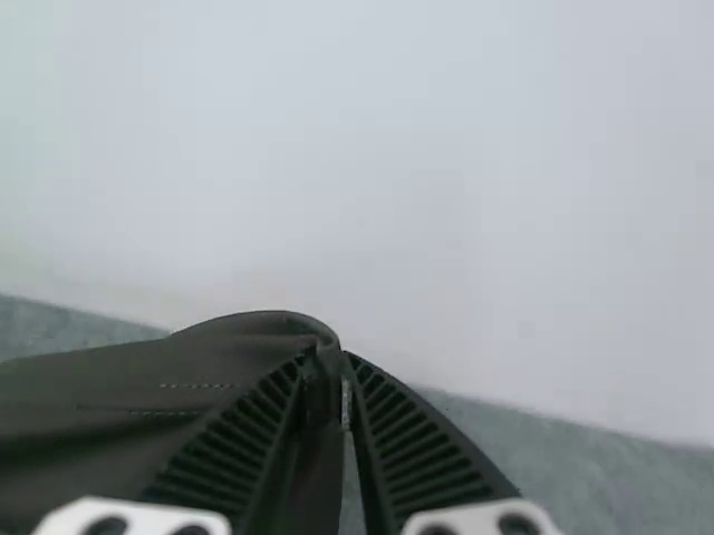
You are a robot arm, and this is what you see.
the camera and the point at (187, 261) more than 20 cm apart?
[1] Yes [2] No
[1] Yes
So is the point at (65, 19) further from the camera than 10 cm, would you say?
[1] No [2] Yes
[2] Yes
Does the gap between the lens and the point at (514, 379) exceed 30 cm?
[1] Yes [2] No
[1] Yes
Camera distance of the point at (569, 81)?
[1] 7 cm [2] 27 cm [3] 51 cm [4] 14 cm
[2] 27 cm
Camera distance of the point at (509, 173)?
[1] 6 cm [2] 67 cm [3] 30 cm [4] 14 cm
[3] 30 cm
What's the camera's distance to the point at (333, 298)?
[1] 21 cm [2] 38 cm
[2] 38 cm
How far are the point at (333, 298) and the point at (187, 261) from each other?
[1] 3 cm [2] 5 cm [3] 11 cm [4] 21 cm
[3] 11 cm
